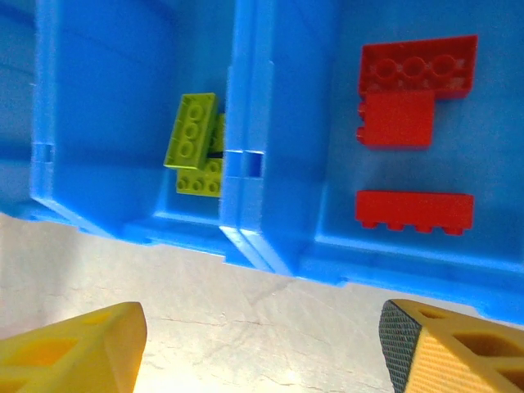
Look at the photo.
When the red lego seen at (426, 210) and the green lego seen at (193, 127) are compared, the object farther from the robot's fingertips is the green lego.
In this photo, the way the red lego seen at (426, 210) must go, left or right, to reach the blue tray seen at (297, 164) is left.
